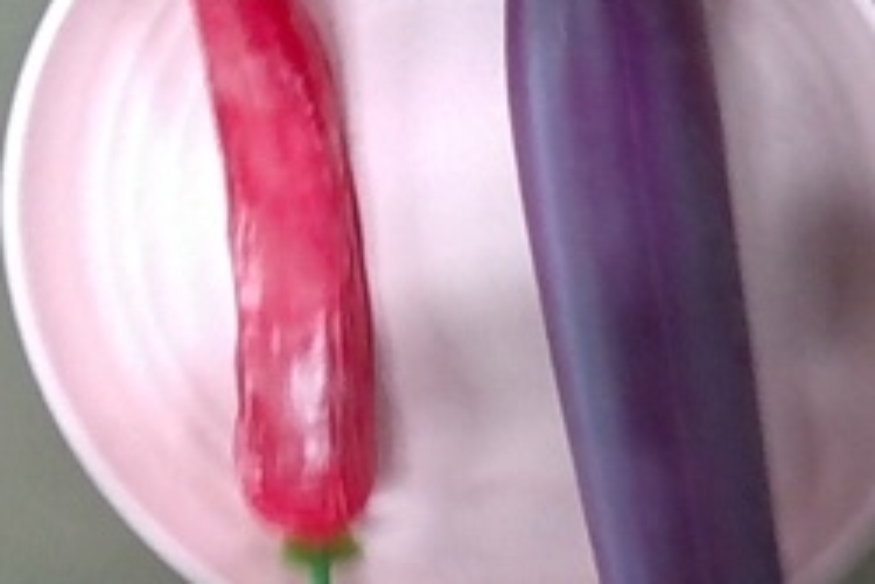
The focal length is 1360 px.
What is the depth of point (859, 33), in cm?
25.6
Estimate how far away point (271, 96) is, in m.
0.271
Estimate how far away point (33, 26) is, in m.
0.296
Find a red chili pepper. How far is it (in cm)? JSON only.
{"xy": [278, 243], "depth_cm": 28.2}
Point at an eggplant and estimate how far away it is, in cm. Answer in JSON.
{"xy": [649, 361], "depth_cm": 24.0}
